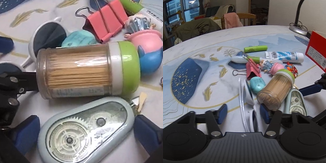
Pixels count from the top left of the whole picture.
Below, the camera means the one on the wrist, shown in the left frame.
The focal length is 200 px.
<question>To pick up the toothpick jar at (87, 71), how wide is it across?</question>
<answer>I'd say 4 cm.</answer>
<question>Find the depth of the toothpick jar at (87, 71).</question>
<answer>I'd estimate 15 cm.</answer>
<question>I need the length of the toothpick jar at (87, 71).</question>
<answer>My estimate is 8 cm.</answer>
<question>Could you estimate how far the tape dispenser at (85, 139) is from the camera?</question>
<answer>It's 15 cm away.</answer>
